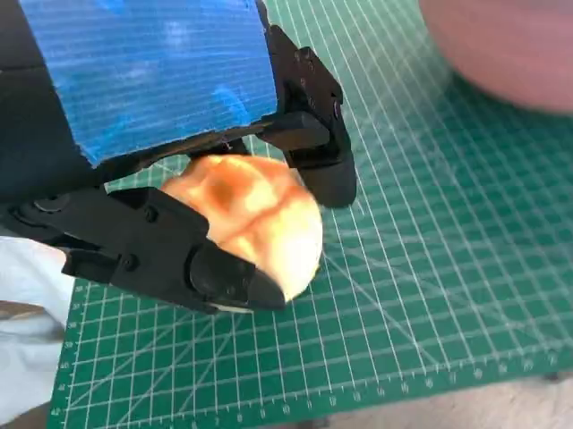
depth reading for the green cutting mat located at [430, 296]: 15.3 cm.
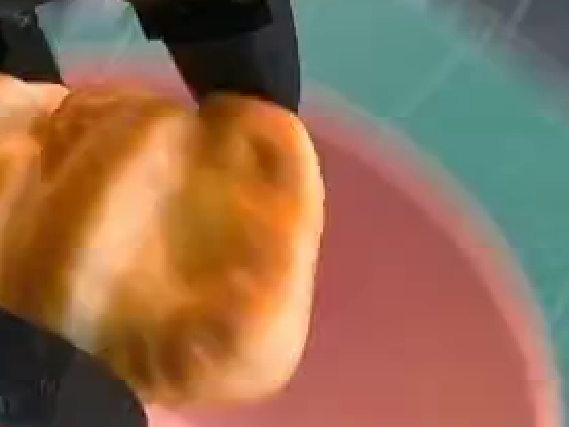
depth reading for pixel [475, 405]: 19.2 cm.
